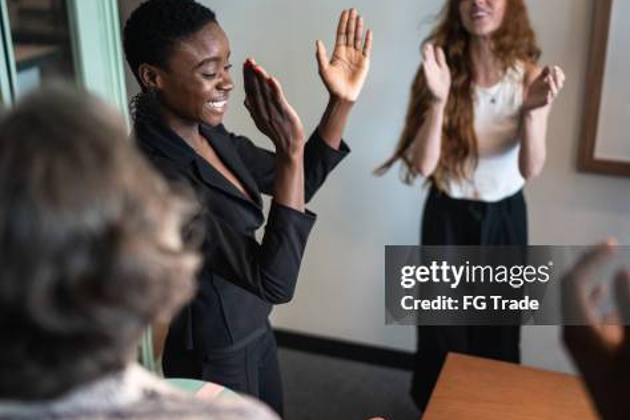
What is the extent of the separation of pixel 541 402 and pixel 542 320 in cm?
107

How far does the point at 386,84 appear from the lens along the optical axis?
99.6 inches

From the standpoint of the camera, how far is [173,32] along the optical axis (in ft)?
4.58

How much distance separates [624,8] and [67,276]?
2117mm

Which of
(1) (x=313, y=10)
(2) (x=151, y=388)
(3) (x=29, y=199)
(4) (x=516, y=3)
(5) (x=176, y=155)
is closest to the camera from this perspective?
(3) (x=29, y=199)

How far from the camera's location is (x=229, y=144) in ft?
5.33

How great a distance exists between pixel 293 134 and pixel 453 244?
1178 millimetres

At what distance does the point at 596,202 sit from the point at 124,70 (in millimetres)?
1744

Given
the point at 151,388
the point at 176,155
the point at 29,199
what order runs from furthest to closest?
the point at 176,155 > the point at 151,388 > the point at 29,199

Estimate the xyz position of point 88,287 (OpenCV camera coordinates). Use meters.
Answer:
(-0.18, 0.06, 0.55)

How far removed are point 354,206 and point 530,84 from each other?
0.91 m

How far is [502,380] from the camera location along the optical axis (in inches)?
64.6

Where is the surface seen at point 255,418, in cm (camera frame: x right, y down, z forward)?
(-6, 19, 63)

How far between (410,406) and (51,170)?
7.82ft

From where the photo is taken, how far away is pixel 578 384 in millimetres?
1606

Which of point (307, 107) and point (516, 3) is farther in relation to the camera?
point (307, 107)

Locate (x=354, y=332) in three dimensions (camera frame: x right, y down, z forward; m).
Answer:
(0.17, 0.53, 2.98)

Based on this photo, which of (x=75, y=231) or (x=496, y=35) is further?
(x=496, y=35)

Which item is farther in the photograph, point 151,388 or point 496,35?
point 496,35

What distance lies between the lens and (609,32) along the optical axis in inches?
86.4

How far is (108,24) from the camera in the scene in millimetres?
2270

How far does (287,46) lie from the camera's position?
262 cm

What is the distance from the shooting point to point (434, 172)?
2236 mm
